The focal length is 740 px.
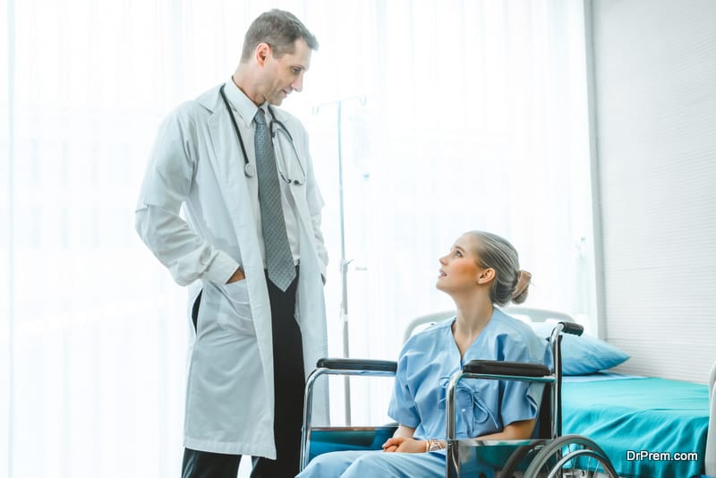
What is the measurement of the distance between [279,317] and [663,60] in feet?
8.01

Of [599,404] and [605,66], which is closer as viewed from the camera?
[599,404]

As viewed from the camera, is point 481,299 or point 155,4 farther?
point 155,4

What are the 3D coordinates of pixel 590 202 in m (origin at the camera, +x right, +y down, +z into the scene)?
(1.21, -0.19, 3.88)

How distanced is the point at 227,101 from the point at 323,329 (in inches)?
26.0

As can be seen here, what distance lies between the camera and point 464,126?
367 centimetres

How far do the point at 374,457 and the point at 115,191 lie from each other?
1.65 m

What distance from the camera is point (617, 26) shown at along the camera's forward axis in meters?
3.79

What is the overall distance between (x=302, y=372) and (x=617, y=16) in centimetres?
276

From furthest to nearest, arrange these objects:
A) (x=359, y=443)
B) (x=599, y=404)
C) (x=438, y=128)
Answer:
1. (x=438, y=128)
2. (x=599, y=404)
3. (x=359, y=443)

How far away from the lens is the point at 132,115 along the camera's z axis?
2814mm

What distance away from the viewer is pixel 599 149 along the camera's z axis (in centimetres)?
389

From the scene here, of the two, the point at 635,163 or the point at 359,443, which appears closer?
the point at 359,443

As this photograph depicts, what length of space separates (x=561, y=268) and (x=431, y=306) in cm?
82

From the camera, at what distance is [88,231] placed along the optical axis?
2711mm

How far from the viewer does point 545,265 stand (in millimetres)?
3838

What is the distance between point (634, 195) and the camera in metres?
3.65

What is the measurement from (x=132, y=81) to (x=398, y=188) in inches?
50.6

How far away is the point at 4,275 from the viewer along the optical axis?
2.53 m

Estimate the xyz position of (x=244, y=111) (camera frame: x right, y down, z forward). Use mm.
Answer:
(-304, -342, 1996)

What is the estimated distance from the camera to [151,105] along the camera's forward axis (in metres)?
2.86

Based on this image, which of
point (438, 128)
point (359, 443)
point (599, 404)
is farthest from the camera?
point (438, 128)

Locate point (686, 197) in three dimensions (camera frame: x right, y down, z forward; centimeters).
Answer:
(147, -19, 332)
